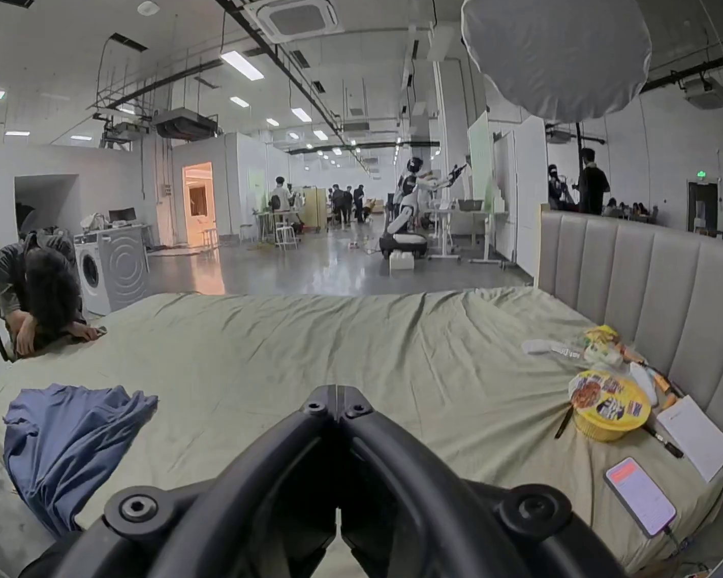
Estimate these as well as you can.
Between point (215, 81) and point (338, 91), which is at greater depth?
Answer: point (338, 91)
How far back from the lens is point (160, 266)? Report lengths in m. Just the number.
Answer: 4.69
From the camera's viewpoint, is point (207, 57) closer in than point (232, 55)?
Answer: No.
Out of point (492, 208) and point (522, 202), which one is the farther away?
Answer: point (492, 208)
